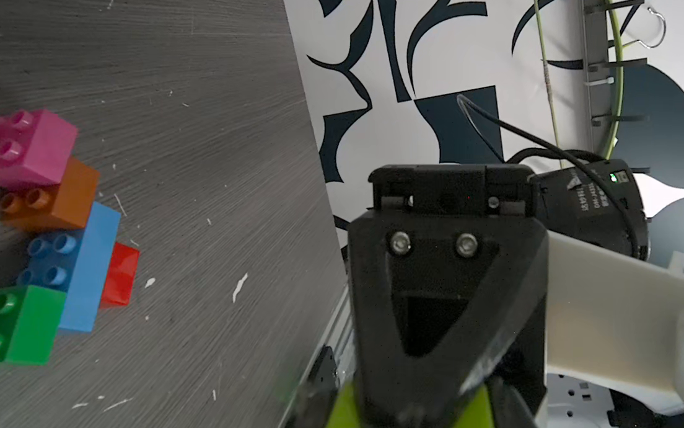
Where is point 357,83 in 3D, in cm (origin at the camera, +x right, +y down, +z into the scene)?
(2.9, -20.3, 67.6)

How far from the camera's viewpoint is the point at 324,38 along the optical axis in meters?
0.667

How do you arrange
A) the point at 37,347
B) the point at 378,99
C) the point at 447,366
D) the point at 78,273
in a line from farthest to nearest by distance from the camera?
the point at 378,99 > the point at 78,273 > the point at 37,347 > the point at 447,366

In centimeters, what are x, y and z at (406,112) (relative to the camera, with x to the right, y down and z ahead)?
(10.9, -15.8, 66.8)

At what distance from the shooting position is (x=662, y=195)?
585 mm

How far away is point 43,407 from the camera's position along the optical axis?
259 millimetres

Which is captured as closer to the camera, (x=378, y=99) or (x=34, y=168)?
(x=34, y=168)

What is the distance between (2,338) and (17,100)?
4.74 inches

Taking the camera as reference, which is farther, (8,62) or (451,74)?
(451,74)

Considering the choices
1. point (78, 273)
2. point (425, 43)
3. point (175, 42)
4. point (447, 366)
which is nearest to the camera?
point (447, 366)

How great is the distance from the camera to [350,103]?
27.21 inches

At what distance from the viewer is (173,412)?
0.347 metres

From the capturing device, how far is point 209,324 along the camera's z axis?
1.297ft

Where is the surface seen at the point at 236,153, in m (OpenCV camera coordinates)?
(-0.106, -0.062, 0.458)

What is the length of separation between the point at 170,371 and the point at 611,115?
0.610 metres

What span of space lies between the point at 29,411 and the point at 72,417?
0.087ft

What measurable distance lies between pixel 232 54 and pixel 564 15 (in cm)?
45.5

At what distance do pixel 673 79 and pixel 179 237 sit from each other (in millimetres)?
664

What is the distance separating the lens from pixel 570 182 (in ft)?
0.647

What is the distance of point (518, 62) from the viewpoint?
58.4 cm

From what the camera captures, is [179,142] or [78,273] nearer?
[78,273]

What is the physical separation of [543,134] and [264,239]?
435 mm

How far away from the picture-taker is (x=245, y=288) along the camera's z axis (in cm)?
45.2
